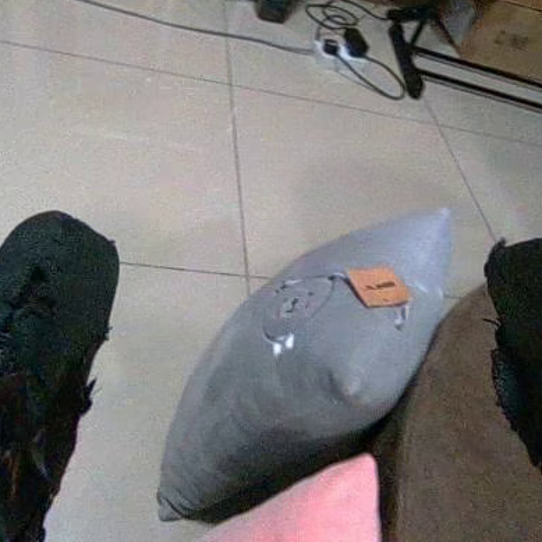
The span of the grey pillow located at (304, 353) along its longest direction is 46.9 centimetres.
